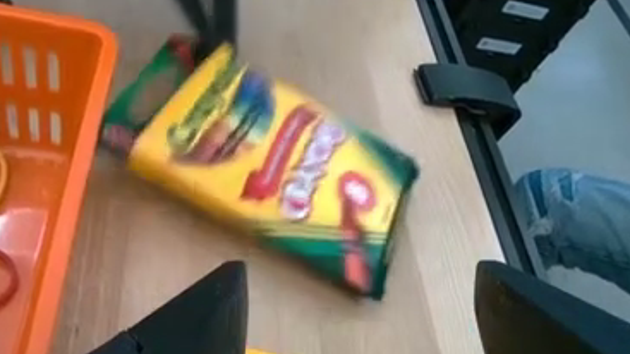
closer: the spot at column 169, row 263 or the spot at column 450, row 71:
the spot at column 169, row 263
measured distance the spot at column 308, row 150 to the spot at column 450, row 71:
0.119 m
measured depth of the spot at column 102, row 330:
0.175 m
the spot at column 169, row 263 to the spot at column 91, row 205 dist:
0.036 m
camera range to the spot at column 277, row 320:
0.194 m
